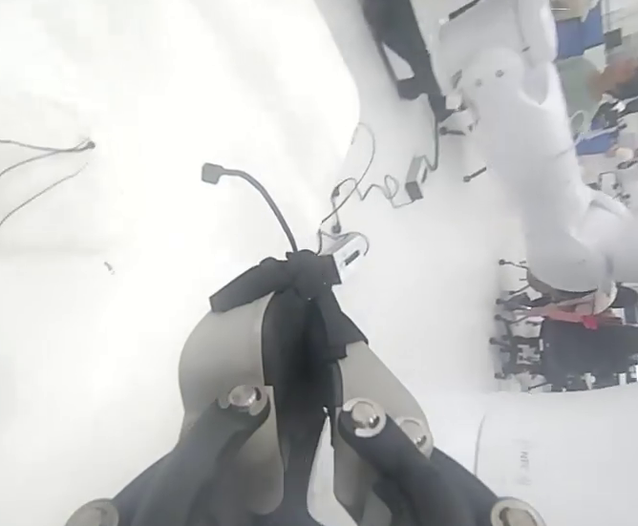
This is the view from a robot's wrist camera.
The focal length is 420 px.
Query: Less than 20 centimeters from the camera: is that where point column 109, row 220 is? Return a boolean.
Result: false
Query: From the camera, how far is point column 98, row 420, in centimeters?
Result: 31.5 centimeters
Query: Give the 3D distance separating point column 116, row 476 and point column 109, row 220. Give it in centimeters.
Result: 20.6 centimeters
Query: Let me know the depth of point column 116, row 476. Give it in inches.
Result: 12.5 inches
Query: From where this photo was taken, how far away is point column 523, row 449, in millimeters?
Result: 357 millimeters
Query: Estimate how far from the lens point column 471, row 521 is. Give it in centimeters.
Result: 6.8 centimeters
